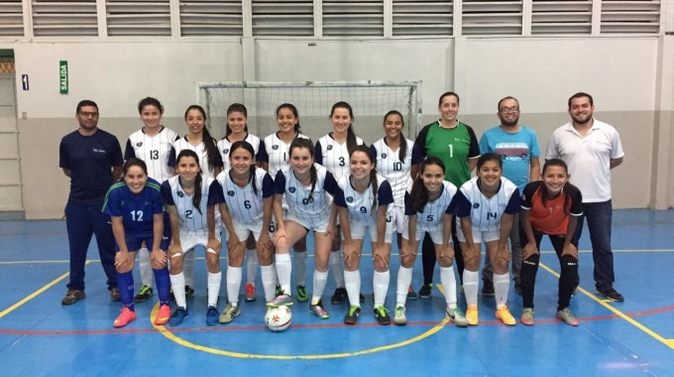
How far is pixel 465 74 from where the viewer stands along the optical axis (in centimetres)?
916

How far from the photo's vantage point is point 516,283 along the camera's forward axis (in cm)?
497

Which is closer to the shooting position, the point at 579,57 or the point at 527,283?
the point at 527,283

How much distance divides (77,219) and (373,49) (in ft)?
20.1

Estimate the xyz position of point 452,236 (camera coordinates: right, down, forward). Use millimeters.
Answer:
(1098, 457, 4680)

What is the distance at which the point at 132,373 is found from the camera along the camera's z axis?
3.35m

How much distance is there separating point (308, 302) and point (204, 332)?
1.08 meters

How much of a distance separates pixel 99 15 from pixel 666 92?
10.7 m

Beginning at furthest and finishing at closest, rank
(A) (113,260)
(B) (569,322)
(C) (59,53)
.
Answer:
(C) (59,53)
(A) (113,260)
(B) (569,322)

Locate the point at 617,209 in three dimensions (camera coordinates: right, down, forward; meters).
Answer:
(5.49, 0.42, 9.65)

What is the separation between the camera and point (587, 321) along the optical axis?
419cm

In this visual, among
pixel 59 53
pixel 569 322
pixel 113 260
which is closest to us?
pixel 569 322

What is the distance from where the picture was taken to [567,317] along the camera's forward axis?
416 cm

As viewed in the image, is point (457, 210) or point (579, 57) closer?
point (457, 210)

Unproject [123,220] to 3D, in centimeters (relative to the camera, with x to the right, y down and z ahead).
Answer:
(-187, 28, 431)

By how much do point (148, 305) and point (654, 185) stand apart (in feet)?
31.0

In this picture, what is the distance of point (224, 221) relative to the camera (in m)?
4.34

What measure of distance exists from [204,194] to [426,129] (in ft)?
7.09

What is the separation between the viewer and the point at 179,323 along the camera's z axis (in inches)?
166

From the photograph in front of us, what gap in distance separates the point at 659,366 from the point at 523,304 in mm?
1149

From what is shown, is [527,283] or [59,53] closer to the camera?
[527,283]

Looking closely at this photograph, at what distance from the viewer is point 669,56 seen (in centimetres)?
920

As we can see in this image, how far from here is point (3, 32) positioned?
907 centimetres
